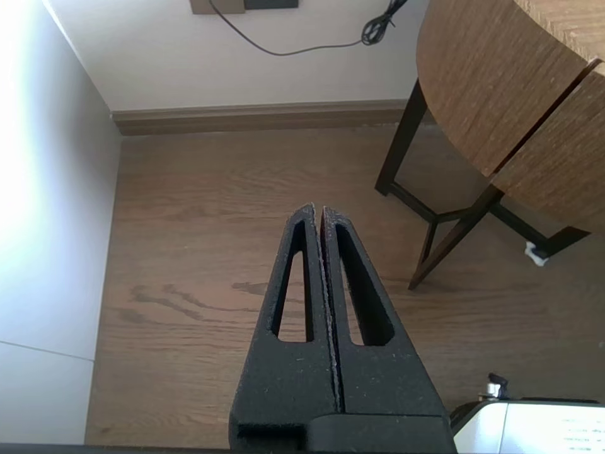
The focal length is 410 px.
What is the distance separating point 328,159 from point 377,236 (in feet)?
0.742

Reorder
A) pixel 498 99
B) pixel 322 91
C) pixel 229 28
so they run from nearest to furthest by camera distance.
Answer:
pixel 498 99
pixel 229 28
pixel 322 91

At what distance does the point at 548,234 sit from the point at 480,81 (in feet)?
2.158

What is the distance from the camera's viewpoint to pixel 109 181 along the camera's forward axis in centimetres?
92.9

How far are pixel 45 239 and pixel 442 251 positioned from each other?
64.6 centimetres

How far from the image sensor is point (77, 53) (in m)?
0.776

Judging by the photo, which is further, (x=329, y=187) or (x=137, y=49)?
(x=329, y=187)

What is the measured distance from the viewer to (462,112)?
0.416 m

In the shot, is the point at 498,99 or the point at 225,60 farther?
the point at 225,60

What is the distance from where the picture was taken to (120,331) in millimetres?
849

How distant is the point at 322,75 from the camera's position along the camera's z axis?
875 millimetres

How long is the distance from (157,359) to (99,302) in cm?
18.0

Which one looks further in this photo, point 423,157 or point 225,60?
point 423,157

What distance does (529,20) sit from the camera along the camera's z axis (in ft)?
1.028

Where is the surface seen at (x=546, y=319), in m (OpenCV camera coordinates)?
(0.489, 0.186, 0.839)

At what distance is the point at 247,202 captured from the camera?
3.133 ft

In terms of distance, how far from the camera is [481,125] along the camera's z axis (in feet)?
1.334

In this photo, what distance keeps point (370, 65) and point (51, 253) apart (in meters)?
0.702

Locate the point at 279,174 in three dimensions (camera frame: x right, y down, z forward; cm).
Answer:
(-5.6, -12.4, 98.1)

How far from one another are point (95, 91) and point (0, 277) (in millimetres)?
483

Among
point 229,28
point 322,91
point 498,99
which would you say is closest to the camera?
point 498,99

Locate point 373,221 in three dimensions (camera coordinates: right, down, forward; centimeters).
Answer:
(15.9, -1.4, 93.4)

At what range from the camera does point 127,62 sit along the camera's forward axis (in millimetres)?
803
